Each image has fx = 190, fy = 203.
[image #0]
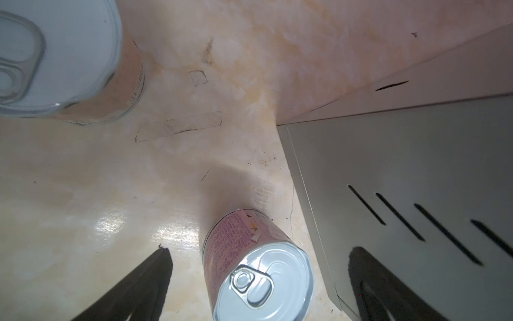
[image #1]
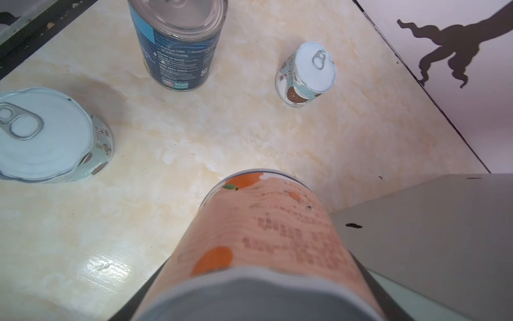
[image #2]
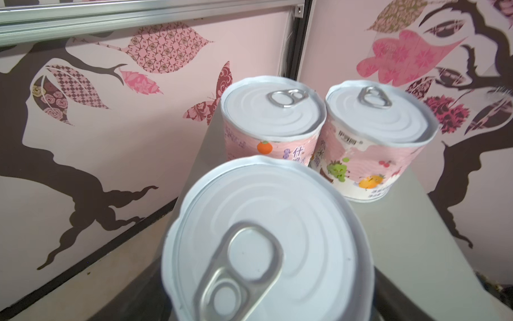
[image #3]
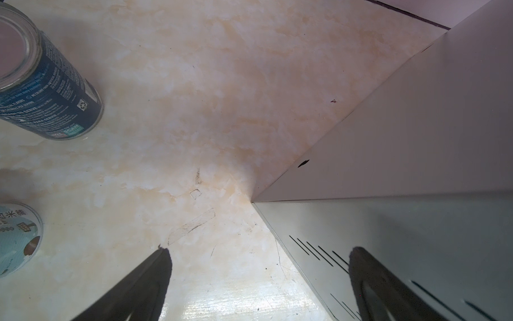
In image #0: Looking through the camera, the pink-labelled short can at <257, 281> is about 128 mm away.
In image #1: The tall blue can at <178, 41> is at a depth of 160 mm.
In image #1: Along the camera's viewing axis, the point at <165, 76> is 220 mm out.
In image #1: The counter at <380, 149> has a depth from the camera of 407 mm.
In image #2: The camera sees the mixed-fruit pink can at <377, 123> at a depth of 127 mm.
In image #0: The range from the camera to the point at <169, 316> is 169 mm.
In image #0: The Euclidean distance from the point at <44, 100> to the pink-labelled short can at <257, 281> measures 142 mm.
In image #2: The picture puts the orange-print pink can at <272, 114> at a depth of 127 mm.
